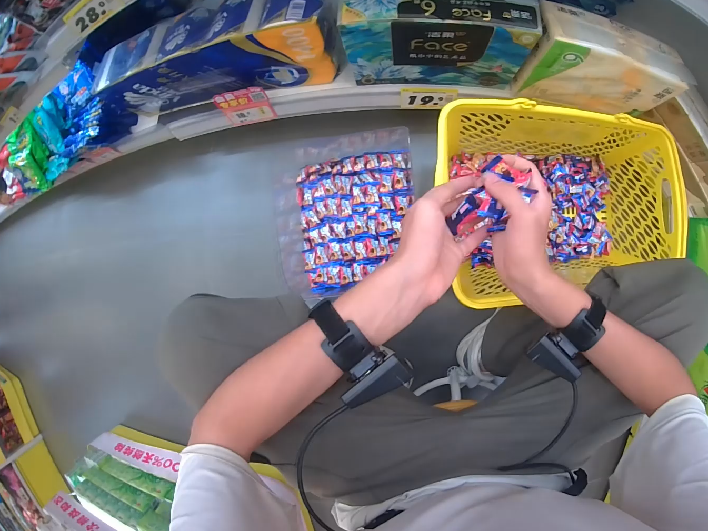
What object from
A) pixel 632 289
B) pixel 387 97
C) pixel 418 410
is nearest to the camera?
pixel 632 289

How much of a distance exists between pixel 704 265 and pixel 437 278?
64.4 centimetres

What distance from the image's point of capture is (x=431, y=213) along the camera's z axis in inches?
11.35

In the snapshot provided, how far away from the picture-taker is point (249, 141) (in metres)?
0.690

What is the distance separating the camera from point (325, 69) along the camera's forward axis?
477mm

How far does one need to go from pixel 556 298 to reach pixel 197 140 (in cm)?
84.3

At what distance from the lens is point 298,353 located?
10.46 inches

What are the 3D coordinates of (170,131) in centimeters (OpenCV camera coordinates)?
(-42.5, -30.4, 60.0)

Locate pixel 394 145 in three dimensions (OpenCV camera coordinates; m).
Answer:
(0.074, -0.242, 0.615)

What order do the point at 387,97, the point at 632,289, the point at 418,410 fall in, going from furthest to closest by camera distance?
1. the point at 387,97
2. the point at 418,410
3. the point at 632,289

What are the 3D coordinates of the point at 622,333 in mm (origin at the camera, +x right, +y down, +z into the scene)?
(260, 63, 230)

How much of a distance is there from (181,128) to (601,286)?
0.833 meters

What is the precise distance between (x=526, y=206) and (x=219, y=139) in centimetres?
71.8

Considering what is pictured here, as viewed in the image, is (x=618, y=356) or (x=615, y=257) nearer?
(x=618, y=356)

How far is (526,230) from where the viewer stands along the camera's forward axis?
264mm

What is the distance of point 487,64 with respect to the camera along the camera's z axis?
40.0 centimetres

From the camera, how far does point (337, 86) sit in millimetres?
530

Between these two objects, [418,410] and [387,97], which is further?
[387,97]

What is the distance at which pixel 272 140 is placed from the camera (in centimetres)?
67.2

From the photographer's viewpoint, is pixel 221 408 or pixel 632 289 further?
pixel 632 289

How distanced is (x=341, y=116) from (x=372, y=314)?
1.565 feet

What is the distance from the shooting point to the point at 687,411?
0.159 m

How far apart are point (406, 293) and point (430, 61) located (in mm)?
376
